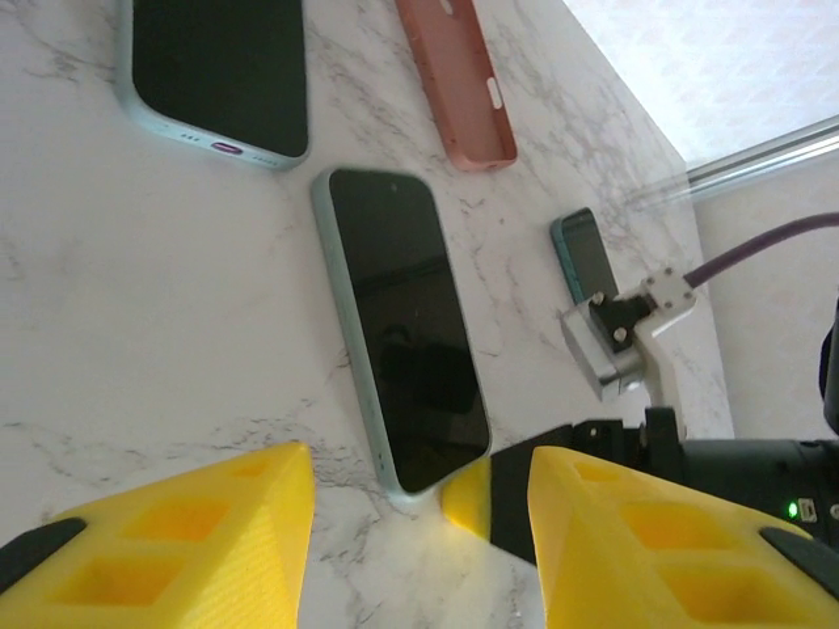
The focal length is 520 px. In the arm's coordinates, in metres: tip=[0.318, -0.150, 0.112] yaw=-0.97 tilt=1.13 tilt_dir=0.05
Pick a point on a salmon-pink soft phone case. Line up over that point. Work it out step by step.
Salmon-pink soft phone case: at (441, 26)
Spot straight below the gripper: (183, 482)
Error right in the picture ≈ 0.114 m
Error up in the picture ≈ 0.287 m
Picture right, in the arm's axes = (cos(yaw), sin(yaw)) = (cos(-0.97), sin(-0.97)) = (0.565, -0.825)
Picture up, in the arm's axes = (-sin(yaw), cos(yaw)) = (0.825, 0.565)
Move = error right × picture right + error up × picture up = 0.114 × (0.565, -0.825) + 0.287 × (0.825, 0.565) = (0.301, 0.068) m
New position = tip + move = (0.318, -0.150) + (0.301, 0.068) = (0.619, -0.082) m
Distance to move = √(0.301² + 0.068²) = 0.309 m
Lined up before moving (within 0.02 m)? 0.309 ≥ 0.02, so no
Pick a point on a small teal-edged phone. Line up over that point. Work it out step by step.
Small teal-edged phone: at (574, 235)
Spot straight below the gripper: (183, 482)
Error right in the picture ≈ 0.263 m
Error up in the picture ≈ 0.192 m
Picture right, in the arm's axes = (cos(yaw), sin(yaw)) = (cos(-0.97), sin(-0.97)) = (0.565, -0.825)
Picture up, in the arm's axes = (-sin(yaw), cos(yaw)) = (0.825, 0.565)
Move = error right × picture right + error up × picture up = 0.263 × (0.565, -0.825) + 0.192 × (0.825, 0.565) = (0.307, -0.108) m
New position = tip + move = (0.318, -0.150) + (0.307, -0.108) = (0.625, -0.258) m
Distance to move = √(0.307² + (-0.108)²) = 0.325 m
Lined up before moving (within 0.02 m)? 0.325 ≥ 0.02, so no
